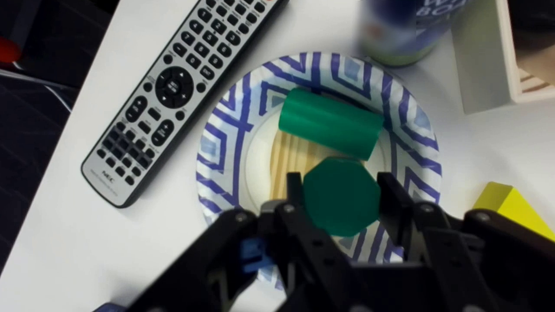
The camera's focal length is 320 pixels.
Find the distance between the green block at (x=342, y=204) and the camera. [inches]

6.4 inches

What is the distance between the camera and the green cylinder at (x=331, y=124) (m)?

0.198 meters

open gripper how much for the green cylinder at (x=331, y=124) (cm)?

3.0 centimeters

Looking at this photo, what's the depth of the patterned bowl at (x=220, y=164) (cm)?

21.6 centimeters

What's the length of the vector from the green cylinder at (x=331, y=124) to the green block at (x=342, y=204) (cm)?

5.7 centimeters

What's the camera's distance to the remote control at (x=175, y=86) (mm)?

227 millimeters

